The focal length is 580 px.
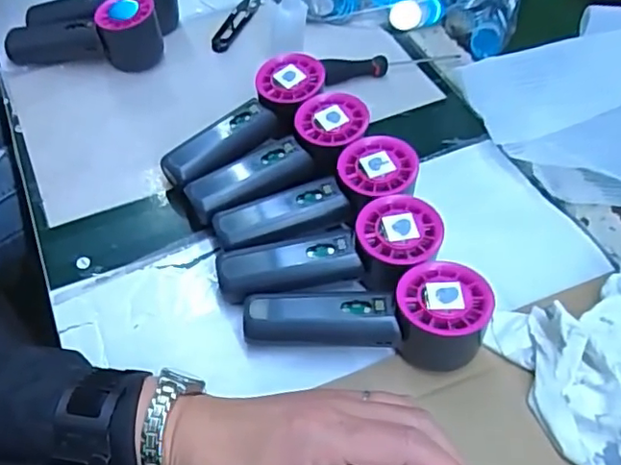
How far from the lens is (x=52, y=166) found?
491 mm

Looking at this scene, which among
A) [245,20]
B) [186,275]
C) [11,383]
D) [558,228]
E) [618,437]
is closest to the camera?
[11,383]

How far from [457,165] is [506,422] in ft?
0.726

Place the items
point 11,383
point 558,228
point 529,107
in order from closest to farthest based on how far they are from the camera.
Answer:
1. point 11,383
2. point 558,228
3. point 529,107

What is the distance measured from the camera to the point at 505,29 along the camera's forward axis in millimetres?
642

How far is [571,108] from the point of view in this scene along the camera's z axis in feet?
1.793

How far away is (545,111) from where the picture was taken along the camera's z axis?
55.0 centimetres

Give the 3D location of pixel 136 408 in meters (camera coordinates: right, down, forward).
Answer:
(-0.099, 0.100, 0.311)

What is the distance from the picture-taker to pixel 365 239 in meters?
0.414

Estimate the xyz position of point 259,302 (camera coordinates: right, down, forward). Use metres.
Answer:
(-0.038, 0.049, 0.399)

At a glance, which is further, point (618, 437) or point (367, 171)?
point (367, 171)

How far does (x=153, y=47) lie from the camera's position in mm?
577

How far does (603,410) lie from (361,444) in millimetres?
182

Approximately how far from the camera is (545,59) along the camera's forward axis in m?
0.571

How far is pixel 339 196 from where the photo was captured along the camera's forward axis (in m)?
0.446

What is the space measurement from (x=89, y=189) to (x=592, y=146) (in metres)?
0.416

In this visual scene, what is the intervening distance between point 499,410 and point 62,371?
281 mm

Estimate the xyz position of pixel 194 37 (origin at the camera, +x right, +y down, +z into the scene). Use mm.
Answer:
(-127, -206, 616)

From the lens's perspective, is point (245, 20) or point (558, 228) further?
point (245, 20)

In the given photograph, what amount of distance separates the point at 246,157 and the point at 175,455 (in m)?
0.248

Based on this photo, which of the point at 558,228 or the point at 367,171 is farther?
the point at 558,228

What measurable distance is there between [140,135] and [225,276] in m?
0.199

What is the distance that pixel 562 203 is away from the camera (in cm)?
51.0
